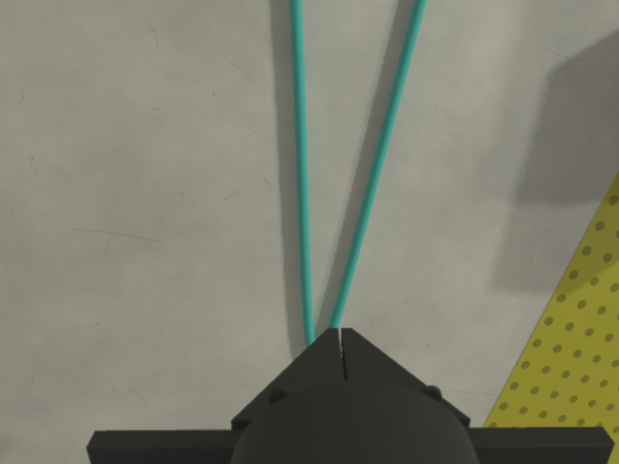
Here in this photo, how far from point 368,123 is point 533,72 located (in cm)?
8.4

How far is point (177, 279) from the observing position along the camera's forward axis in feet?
0.736

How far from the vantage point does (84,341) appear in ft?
0.746

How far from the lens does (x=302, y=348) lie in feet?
0.812

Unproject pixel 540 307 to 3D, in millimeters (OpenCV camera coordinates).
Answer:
(133, 43, 263)

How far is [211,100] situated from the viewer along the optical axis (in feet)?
0.656

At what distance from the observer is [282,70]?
0.657 ft

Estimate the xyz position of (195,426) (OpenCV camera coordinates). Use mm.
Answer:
(-62, 107, 253)

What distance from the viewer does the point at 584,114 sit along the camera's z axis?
22.8 cm

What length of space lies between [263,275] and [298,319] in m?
0.032

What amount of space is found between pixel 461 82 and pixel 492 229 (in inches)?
3.10

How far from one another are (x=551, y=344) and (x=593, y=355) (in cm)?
3.3

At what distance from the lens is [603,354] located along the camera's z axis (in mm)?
282

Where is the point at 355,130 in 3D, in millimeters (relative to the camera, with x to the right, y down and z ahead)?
(21, -48, 214)

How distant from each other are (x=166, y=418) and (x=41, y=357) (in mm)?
71

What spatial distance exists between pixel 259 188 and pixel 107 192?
0.067 metres

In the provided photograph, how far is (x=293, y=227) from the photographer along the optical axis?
0.736 ft

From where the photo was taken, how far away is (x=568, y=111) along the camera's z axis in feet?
0.743
